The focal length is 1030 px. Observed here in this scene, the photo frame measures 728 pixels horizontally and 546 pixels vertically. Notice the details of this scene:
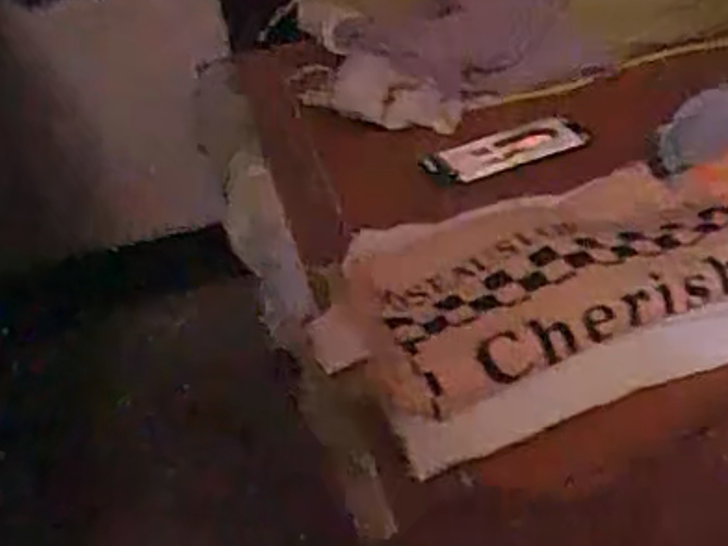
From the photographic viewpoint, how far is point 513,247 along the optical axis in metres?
0.745

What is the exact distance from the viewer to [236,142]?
48.87 inches

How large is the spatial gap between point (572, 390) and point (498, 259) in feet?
0.391

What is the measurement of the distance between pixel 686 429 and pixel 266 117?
2.277 ft

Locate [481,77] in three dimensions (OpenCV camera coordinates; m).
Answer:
(0.130, -0.217, 1.127)

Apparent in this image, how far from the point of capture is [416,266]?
75.2cm

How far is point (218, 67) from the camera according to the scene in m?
1.277

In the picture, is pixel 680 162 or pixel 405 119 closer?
pixel 680 162

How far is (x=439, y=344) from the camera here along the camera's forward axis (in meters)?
0.686

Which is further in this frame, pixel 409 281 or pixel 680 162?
pixel 680 162

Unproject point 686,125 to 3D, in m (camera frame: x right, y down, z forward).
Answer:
(0.285, -0.130, 0.884)

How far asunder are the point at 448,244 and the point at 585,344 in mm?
146

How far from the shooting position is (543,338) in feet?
2.220

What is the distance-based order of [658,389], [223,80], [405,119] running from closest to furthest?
[658,389] → [405,119] → [223,80]

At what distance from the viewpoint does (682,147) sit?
33.64 inches

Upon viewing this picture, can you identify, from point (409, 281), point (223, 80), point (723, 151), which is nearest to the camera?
point (409, 281)

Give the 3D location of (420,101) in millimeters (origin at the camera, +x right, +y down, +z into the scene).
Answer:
(60, -183, 1089)

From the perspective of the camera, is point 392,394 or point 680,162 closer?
point 392,394

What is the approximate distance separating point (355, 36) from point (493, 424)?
664 mm

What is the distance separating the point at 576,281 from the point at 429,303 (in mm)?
103

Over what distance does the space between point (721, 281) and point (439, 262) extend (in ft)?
0.663

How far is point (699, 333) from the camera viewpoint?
693 mm

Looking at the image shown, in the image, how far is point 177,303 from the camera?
79.6 cm
